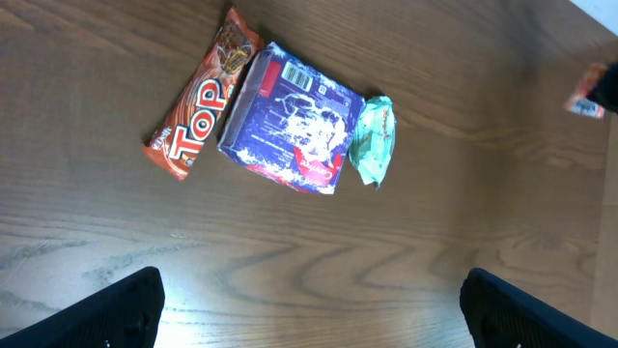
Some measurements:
Prompt: camera frame is x right, y down, z forward. where is the purple snack pack, in cm?
Response: -2.1, -4.9, 31.7

Prompt: Where would the red snack packet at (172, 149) be in the camera's coordinate system (x right, y down, z forward)? Give x, y, z in cm.
Response: -13.5, -2.4, 30.2

Prompt: Camera-frame coordinates of the teal wrapper (x right, y down, z forward), in cm?
Response: 7.4, -3.4, 38.3

